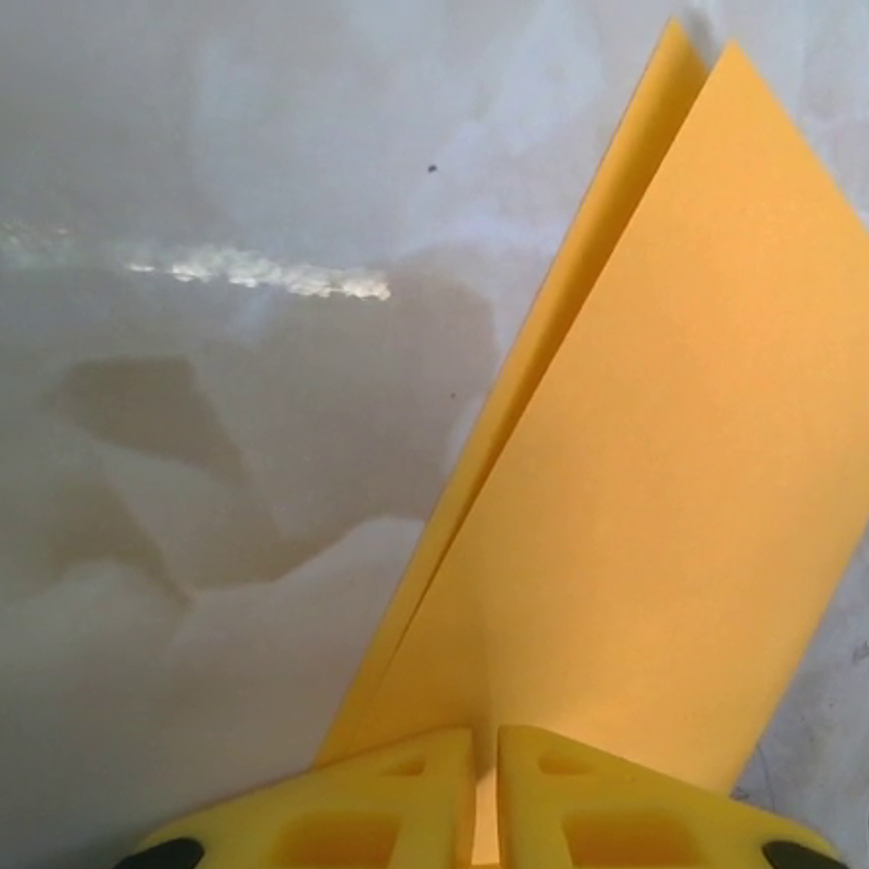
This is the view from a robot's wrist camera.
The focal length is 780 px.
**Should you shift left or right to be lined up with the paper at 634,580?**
Right.

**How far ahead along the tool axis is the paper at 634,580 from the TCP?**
Approx. 1.8 cm.

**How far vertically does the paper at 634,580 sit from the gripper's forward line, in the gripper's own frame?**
1.4 cm up.

